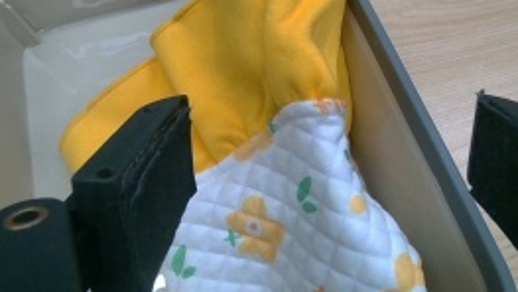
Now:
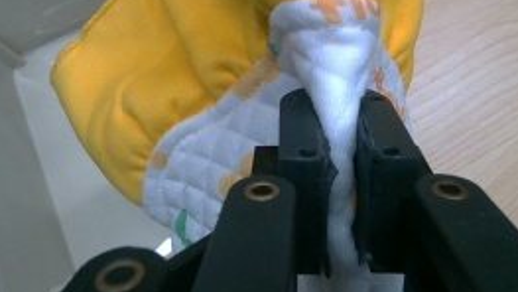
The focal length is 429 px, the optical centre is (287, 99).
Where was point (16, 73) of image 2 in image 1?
[27, 53]
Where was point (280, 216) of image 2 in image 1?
on the gripper
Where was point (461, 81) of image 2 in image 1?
out of view
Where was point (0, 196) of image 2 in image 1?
out of view
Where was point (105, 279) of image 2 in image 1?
on the gripper
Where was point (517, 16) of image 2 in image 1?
out of view
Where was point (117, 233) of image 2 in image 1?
hidden
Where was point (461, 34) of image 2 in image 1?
out of view
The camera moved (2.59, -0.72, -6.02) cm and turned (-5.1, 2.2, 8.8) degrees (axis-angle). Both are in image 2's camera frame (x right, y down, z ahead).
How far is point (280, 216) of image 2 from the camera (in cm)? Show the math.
In image 1: it moves with the camera, so can't triangulate
Depth ≈ 6.6 cm
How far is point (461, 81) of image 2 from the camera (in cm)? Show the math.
In image 1: out of view, so can't triangulate
Depth ≈ 33.0 cm
